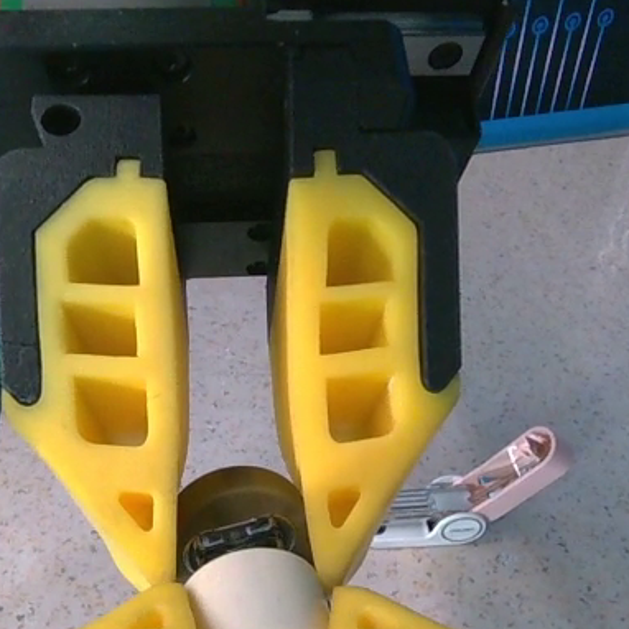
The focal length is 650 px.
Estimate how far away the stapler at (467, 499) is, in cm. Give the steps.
Actual size: about 3.1 cm
Edge pixels: (456, 475), (483, 532)
Size in pixels = sqrt((483 - 456)^2 + (532 - 475)^2) = 63 px
Distance = focal length * actual size / size in pixels = 650 * 3.1 / 63 = 32.0 cm
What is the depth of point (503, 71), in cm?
71.5
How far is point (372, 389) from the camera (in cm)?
10.0
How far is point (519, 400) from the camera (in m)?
0.411
